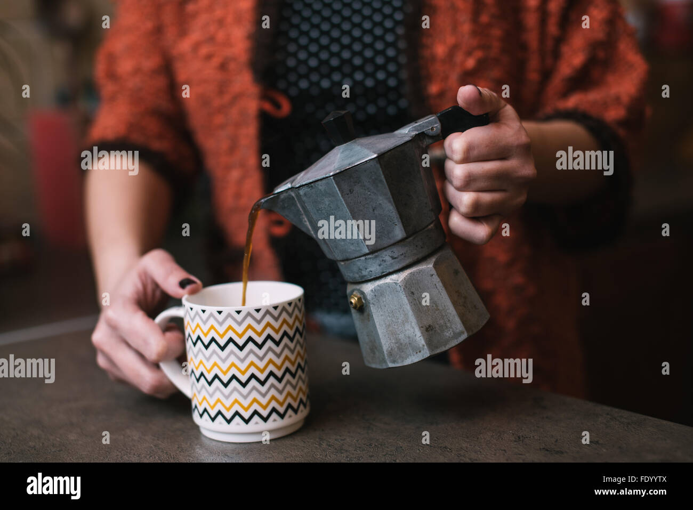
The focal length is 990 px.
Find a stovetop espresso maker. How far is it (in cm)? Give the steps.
Position in the image: (401, 243)
Edge pixels: (348, 112), (425, 355)
Apparent span = sqrt((425 - 348)**2 + (355 - 112)**2) = 255 px
Real span ~ 15.7 cm
Distance from the camera = focal length * real span / apparent span = 990 * 15.7 / 255 = 61.0 cm
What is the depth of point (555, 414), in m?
0.654
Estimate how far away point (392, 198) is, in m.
0.590
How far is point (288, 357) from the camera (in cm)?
63.6
